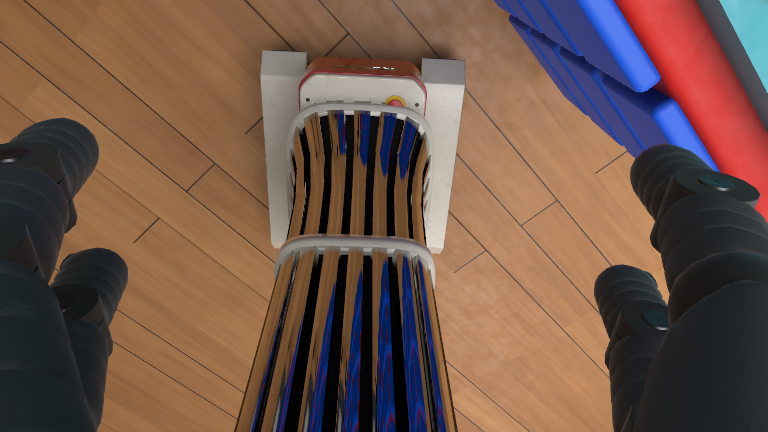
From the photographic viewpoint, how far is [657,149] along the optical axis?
0.12 meters

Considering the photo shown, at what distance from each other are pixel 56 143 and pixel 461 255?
1.52 metres

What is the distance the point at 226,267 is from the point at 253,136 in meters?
0.46

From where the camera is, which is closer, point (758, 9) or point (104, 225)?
point (758, 9)

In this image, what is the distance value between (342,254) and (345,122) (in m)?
0.39

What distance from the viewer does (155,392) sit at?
186.6 centimetres

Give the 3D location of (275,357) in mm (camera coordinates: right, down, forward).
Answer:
(-130, 169, 606)

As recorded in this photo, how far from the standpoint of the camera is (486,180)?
4.807 feet

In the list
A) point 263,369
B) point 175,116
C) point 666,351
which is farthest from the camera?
point 175,116

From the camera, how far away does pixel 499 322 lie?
173.3cm

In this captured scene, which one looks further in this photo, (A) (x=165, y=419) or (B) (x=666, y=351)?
(A) (x=165, y=419)

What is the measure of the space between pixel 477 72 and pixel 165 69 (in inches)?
31.48

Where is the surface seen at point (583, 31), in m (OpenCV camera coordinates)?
(0.214, -0.198, 0.542)

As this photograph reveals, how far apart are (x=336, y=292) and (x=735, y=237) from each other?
63.8 centimetres

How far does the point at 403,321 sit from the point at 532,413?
1559 mm

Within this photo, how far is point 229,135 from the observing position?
4.535 feet

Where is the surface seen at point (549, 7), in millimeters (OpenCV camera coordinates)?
(210, -264, 641)

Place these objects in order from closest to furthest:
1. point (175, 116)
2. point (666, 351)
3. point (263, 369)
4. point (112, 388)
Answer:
point (666, 351) < point (263, 369) < point (175, 116) < point (112, 388)

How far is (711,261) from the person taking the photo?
79 millimetres

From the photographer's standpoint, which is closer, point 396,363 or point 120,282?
point 120,282

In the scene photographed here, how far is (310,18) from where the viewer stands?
1239 millimetres

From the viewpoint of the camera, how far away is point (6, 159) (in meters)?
0.10

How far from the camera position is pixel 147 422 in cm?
194.6
